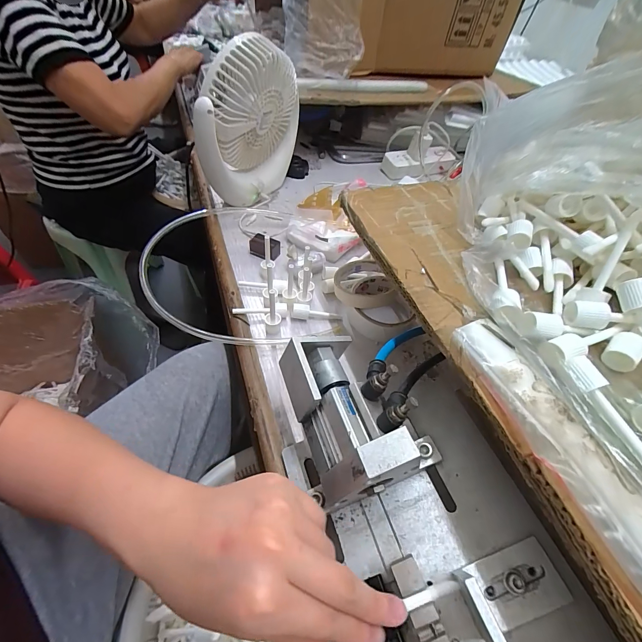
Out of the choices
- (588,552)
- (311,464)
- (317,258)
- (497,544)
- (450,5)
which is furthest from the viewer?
(450,5)

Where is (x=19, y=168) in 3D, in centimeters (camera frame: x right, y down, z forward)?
(-95.6, -48.6, 105.0)

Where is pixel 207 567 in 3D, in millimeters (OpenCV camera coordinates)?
(-55, 120, 159)

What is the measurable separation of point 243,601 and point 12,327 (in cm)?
85.0

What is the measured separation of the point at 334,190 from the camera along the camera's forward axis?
0.512 meters

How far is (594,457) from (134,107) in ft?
2.605

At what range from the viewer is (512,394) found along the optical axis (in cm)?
18.7

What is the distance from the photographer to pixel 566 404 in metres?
0.183

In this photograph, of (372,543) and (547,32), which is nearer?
(372,543)

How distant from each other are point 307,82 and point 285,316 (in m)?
0.450

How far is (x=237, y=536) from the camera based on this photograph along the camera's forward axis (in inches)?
6.42

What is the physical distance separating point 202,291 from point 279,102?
87.9 cm

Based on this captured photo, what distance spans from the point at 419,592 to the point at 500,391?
130 millimetres

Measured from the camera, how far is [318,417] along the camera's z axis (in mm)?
255

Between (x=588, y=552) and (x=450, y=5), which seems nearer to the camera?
(x=588, y=552)

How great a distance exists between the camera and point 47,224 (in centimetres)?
91.0

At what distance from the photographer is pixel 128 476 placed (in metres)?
0.212

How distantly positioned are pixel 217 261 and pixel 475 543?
41.5 centimetres

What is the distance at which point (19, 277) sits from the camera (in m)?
1.070

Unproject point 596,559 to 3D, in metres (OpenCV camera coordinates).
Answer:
(0.125, 0.108, 0.147)

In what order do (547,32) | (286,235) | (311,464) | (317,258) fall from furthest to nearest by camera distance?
(547,32), (286,235), (317,258), (311,464)

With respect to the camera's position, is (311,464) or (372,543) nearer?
(372,543)

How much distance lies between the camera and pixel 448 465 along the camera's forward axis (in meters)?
0.255
